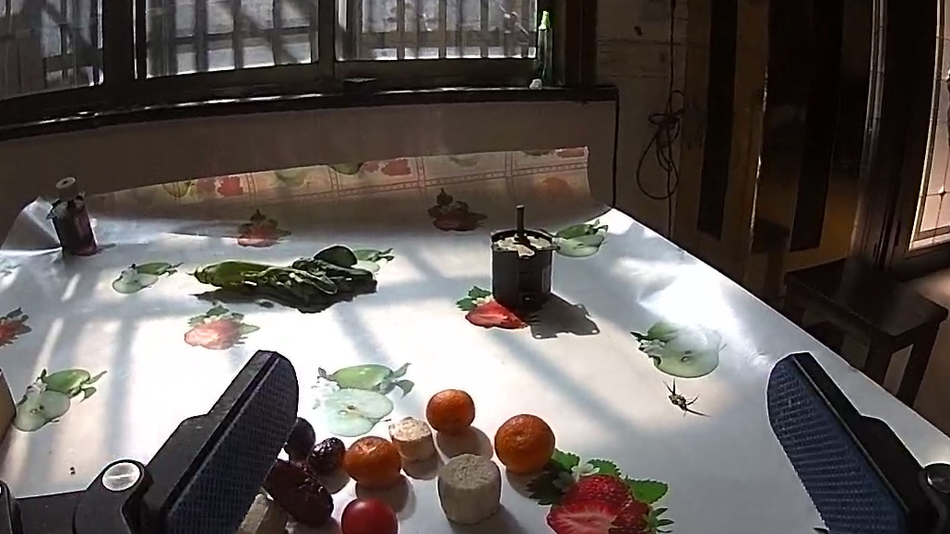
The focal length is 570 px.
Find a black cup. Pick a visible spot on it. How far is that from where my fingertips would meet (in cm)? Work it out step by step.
Where the fingertips would meet: at (537, 346), depth: about 12.9 cm
Black cup: at (521, 267), depth: about 51.5 cm
Ahead = object depth - fingertip depth = 51.5 - 12.9 = 38.6 cm
Right of the fingertips: about -1.1 cm
Down from the fingertips: about 3.3 cm
Total distance = sqrt(ahead^2 + right^2 + down^2) = sqrt(38.6^2 + (-1.1)^2 + 3.3^2) = 38.8 cm
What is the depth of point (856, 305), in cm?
114.1
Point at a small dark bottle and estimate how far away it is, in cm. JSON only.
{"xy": [74, 219], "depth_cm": 58.7}
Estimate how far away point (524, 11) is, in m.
1.538
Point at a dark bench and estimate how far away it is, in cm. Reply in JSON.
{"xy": [863, 319], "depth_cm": 107.2}
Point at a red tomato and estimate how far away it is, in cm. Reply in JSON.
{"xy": [369, 524], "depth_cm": 23.8}
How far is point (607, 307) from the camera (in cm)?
52.6
